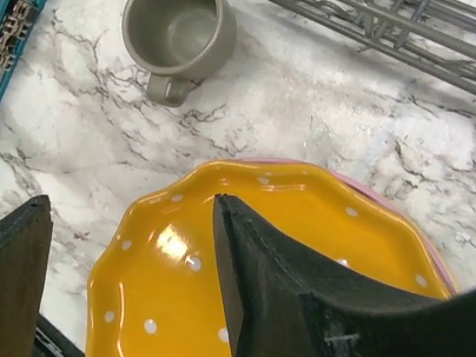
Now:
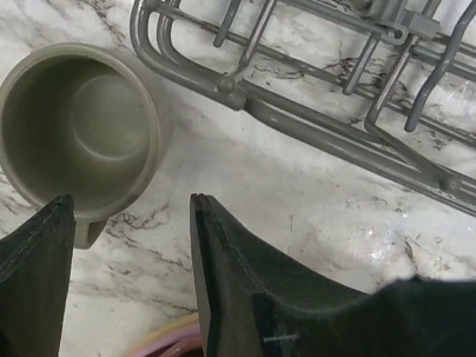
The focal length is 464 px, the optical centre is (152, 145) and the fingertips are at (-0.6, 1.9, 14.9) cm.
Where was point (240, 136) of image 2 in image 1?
[282, 57]
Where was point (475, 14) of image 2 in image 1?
out of view
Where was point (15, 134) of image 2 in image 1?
[136, 25]
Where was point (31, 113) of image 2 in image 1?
[147, 17]
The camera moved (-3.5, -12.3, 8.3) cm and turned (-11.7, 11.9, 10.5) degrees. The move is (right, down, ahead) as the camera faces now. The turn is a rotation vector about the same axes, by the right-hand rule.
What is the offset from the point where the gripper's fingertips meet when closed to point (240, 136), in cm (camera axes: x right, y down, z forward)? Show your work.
In image 1: (282, 57)
Lens distortion: small
With the camera's turn undone = (282, 57) rotated by (11.7, -11.9, -10.5) degrees = (160, -56)
Parallax in y = -56 - 136 = -192 px
Pixels from centre = -56 - 145 = -201 px
Depth = (focal length * move down - pixels from centre * move ahead) / parallax = (464 * (-12.3) - (-201) * 8.3) / (-192) = (-5707.2 - (-1668.3)) / (-192) = -4038.9 / (-192) = 21.0 cm
Right of the camera = (x - centre x) * depth / focal length = (240 - 152) * 21.0 / 464 = 4.0 cm
Down from the camera = (y - centre y) * depth / focal length = (136 - 145) * 21.0 / 464 = -0.4 cm
Offset = (right, down, depth) - fingertips = (4.0, -0.4, 21.0) - (-0.6, 1.9, 14.9) = (4.6, -2.3, 6.1) cm
If I closed now, would that point be between the fingertips? no
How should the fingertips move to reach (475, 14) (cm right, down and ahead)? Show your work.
In image 1: out of view, so can't triangulate
Depth ≈ 17.4 cm
Right of the camera ≈ 12.3 cm
Down from the camera ≈ -5.0 cm
Offset = (right, down, depth) - fingertips = (12.3, -5.0, 17.4) - (-0.6, 1.9, 14.9) = (12.9, -6.9, 2.5) cm
If I closed now, would that point be between the fingertips? no
